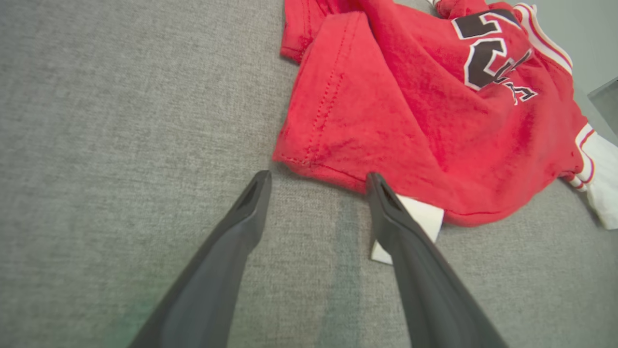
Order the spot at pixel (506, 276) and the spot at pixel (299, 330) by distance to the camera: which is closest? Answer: the spot at pixel (299, 330)
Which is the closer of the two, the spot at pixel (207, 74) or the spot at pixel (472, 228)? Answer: the spot at pixel (207, 74)
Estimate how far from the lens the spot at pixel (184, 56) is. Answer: about 115 mm
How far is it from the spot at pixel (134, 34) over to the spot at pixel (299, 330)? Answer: about 153 mm
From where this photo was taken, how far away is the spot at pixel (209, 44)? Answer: about 123 mm
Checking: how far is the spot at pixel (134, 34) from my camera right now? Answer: about 111 mm
